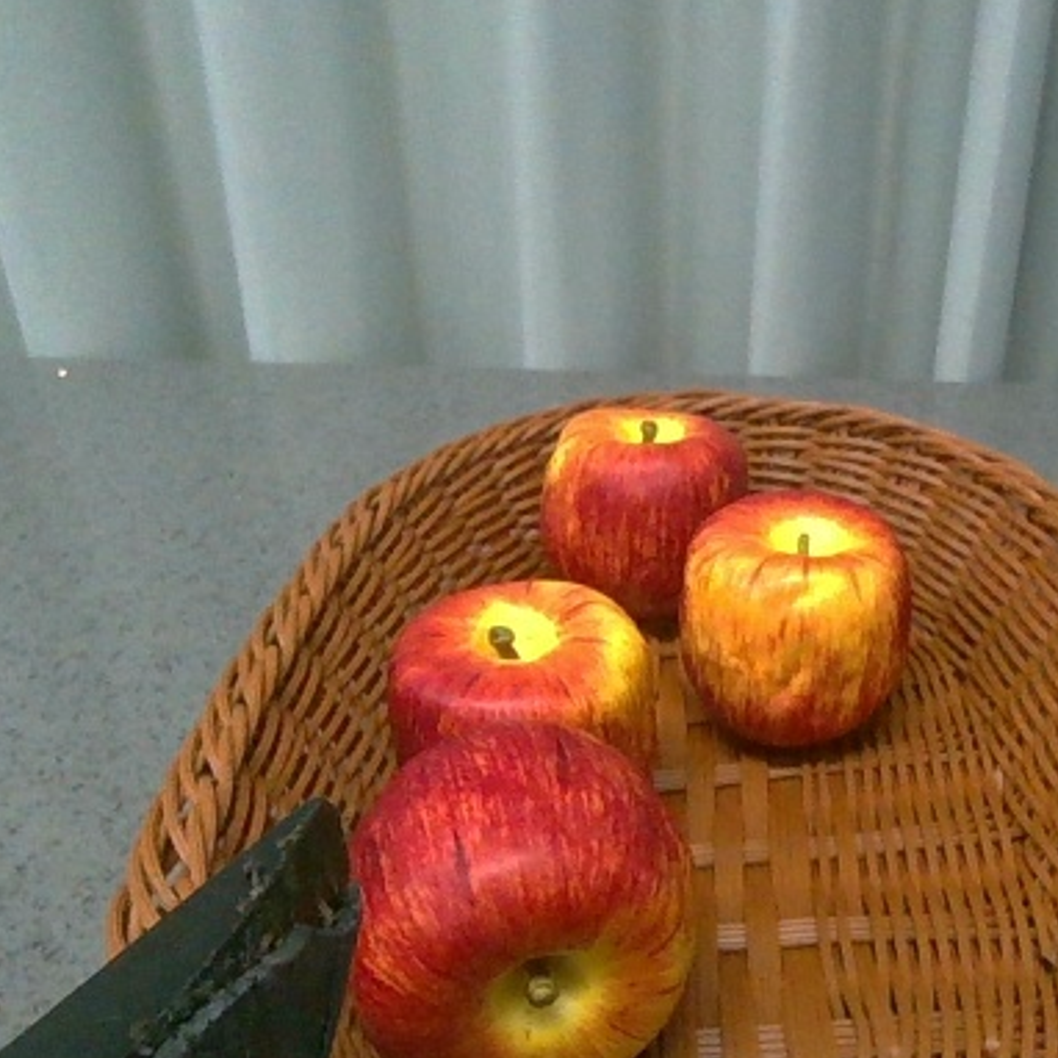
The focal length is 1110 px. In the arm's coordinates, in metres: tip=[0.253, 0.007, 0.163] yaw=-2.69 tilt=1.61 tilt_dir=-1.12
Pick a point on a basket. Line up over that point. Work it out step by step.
Basket: at (1026, 898)
Spot straight below the gripper: below the image
Offset right in the image ≈ 0.078 m
Offset up in the image ≈ 0.129 m
Image right, in the arm's axes = (cos(yaw), sin(yaw)) = (cos(-2.69), sin(-2.69)) = (-0.900, -0.436)
Image up, in the arm's axes = (-sin(yaw), cos(yaw)) = (0.436, -0.900)
Move = offset right × image right + offset up × image up = 0.078 × (-0.900, -0.436) + 0.129 × (0.436, -0.900) = (-0.014, -0.150) m
New position = tip + move = (0.253, 0.007) + (-0.014, -0.150) = (0.239, -0.143) m
Length of the move = √((-0.014)² + (-0.150)²) = 0.151 m
Lined up before the move (within 0.02 m)? 0.151 ≥ 0.02, so no
